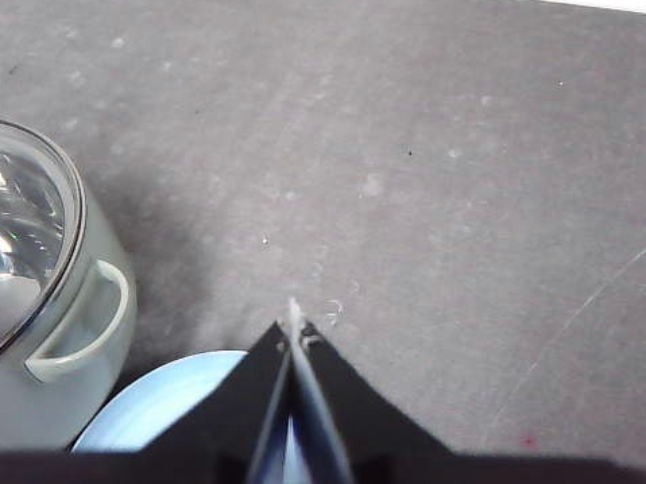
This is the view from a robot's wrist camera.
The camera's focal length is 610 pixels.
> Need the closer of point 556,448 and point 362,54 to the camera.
point 556,448
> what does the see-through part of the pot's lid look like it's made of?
it looks like glass.
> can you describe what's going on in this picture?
a dark gripper points out over a mostly empty, scuffed grey surface. on the left there's part of a pale pot with a clear lid and a side handle, and a light blue round dish sits next to it, partly hidden by the gripper.
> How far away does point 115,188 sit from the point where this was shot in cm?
54.8 cm
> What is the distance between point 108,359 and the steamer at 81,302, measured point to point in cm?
4.0 cm
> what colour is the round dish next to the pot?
light blue
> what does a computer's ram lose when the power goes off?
the data stored in it
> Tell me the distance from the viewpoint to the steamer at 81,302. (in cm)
34.9 cm
